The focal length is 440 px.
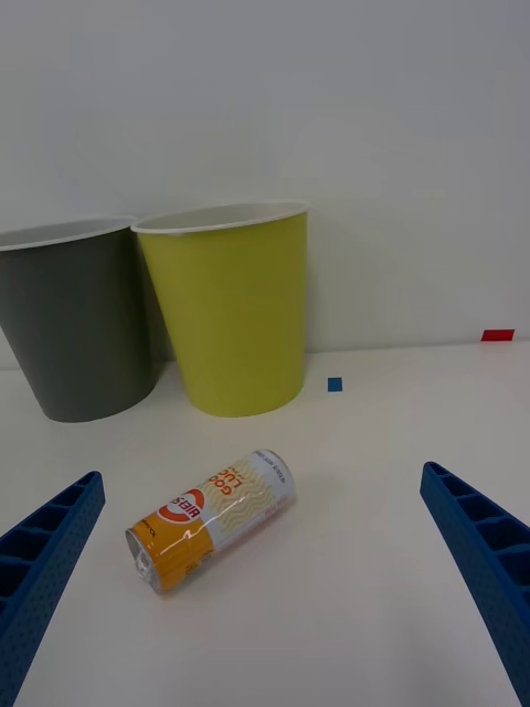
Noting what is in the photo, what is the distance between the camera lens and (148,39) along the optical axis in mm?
503

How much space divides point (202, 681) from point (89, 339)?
1.184 ft

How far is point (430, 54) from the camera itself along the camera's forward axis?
491mm

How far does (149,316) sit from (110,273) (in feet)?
0.529

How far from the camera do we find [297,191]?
0.570 m

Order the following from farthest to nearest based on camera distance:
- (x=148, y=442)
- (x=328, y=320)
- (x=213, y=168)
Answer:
(x=328, y=320) > (x=213, y=168) > (x=148, y=442)

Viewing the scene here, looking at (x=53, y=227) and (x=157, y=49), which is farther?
(x=53, y=227)

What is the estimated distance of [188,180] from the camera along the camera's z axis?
0.573 meters

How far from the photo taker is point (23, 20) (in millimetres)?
503

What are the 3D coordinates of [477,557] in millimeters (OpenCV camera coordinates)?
(51, 47, 101)

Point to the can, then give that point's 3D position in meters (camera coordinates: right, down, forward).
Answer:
(213, 516), at (-0.035, 0.120, 0.325)

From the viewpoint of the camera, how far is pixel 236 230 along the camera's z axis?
40.7 centimetres

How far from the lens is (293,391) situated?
1.792 ft

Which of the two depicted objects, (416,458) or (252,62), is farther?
(252,62)

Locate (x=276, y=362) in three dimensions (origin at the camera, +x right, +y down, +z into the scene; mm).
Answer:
(18, 7, 504)

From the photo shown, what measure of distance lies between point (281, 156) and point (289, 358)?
0.854 ft

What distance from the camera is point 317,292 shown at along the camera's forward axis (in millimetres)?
633

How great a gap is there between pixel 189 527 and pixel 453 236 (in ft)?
1.644
